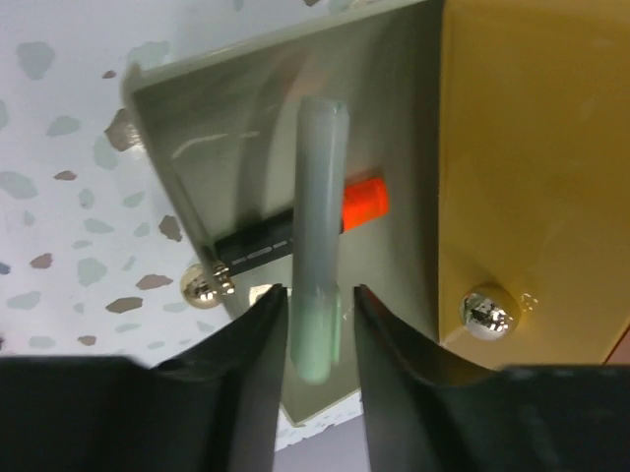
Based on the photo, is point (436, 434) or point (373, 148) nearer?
point (436, 434)

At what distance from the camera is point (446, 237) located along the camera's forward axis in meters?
0.174

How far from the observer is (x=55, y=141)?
0.171 m

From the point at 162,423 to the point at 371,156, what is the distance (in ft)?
0.702

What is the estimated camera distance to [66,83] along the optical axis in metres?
0.160

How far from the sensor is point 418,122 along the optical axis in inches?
9.42

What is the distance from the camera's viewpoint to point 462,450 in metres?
0.040

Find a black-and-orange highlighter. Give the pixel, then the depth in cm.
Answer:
(254, 244), 20.4 cm

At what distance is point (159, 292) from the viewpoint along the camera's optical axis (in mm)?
246

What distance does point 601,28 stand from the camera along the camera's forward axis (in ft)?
0.261

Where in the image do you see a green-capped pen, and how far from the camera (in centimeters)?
(321,197), 11.8 centimeters

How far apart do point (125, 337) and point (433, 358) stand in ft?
0.784

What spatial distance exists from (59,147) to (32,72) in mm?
32

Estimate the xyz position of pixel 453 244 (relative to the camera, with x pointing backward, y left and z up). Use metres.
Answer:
(-0.171, -0.058, -0.001)

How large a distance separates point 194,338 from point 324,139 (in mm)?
223

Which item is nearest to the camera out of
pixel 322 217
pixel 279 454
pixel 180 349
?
pixel 322 217

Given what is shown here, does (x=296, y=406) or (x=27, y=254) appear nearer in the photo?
(x=27, y=254)

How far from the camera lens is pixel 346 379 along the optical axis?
0.249 meters

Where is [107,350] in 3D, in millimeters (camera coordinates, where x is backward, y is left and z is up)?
(-254, 142, -72)
